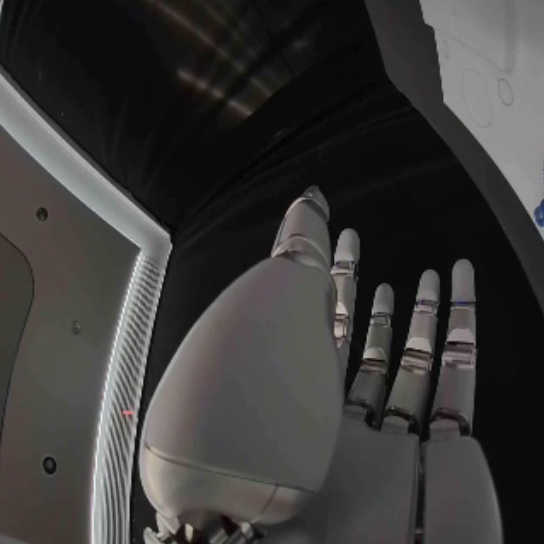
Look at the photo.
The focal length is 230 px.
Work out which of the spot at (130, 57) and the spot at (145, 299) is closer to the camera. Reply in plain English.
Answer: The spot at (130, 57).
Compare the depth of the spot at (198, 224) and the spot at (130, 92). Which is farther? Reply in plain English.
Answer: The spot at (198, 224) is the farther one.
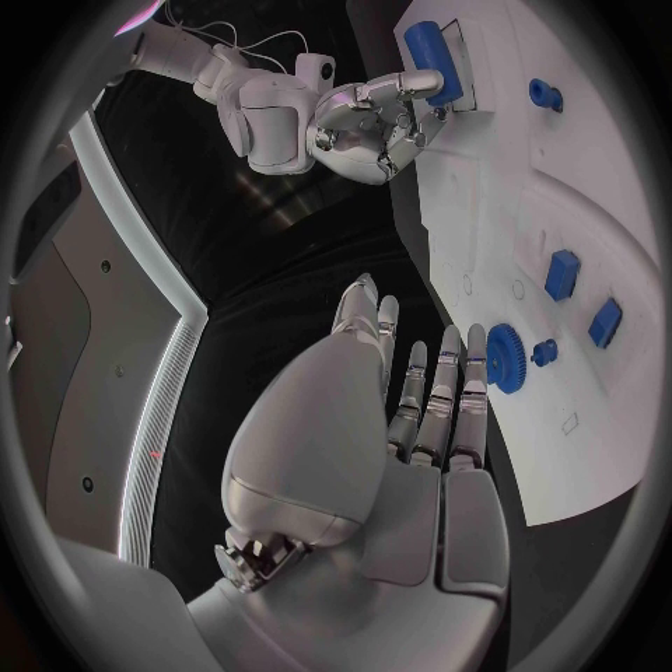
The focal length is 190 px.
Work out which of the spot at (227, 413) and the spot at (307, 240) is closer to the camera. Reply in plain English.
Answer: The spot at (227, 413).
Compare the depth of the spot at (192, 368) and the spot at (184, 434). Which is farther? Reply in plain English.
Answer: The spot at (192, 368) is the farther one.
